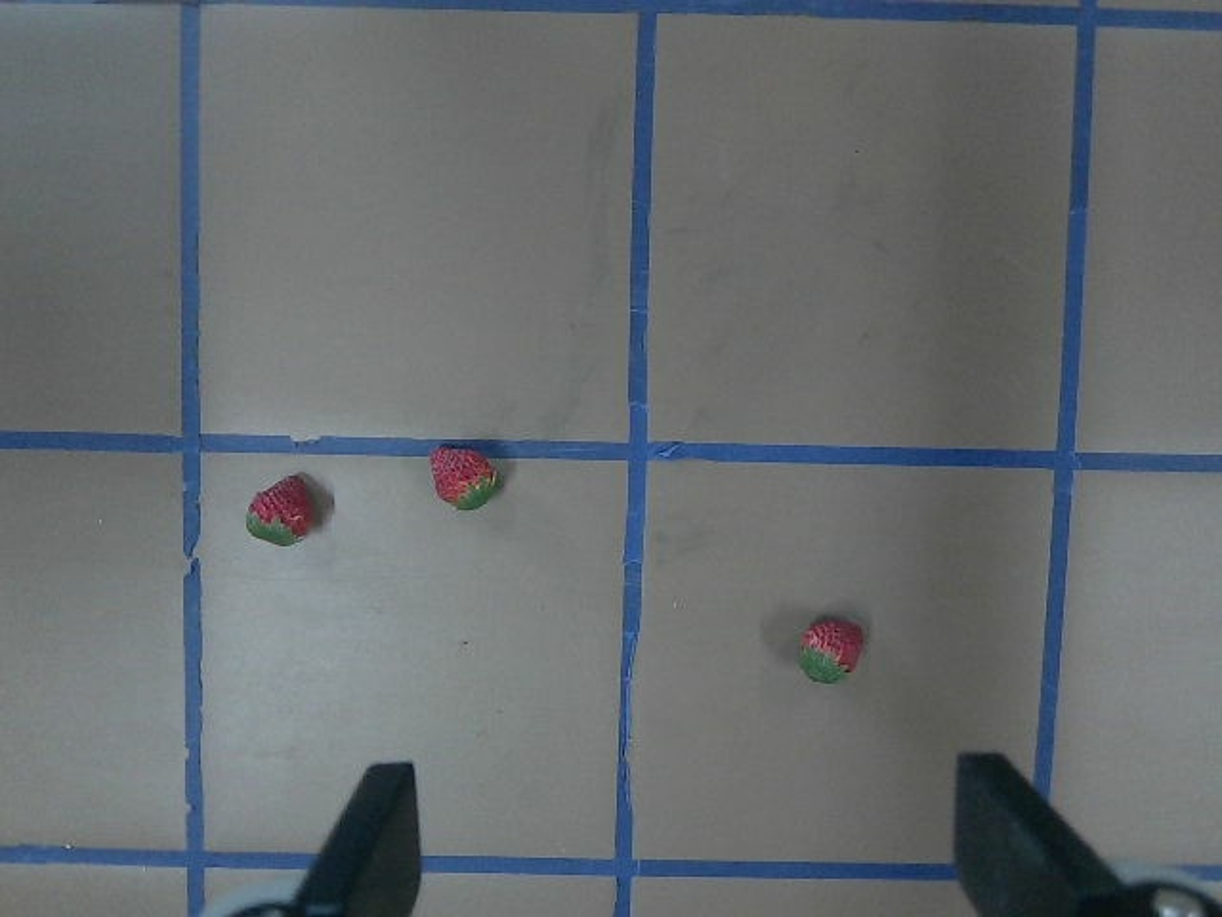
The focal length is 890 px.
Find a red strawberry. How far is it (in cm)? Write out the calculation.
Location: (464, 476)
Endpoints: (434, 478), (497, 478)
Size in the image = 497 - 434 = 63 px
True size ≈ 3.3 cm
Distance = focal length × true size / size in the image = 890 × 3.3 / 63 = 46.6 cm
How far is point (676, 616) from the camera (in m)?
0.49
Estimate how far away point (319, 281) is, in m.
0.48
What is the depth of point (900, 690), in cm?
49.8
